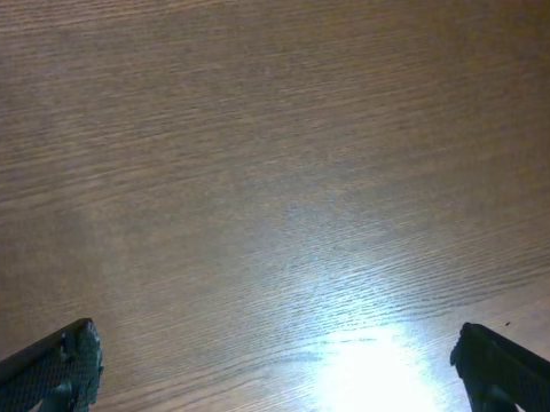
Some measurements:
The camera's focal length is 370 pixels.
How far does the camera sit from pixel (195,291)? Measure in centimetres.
26.7 cm
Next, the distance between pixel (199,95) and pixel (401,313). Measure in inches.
9.4 in
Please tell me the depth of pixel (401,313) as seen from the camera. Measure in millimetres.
317 mm
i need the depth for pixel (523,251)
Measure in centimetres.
33.8 cm
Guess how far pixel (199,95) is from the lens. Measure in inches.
9.5 in
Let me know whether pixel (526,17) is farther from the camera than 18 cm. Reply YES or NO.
YES
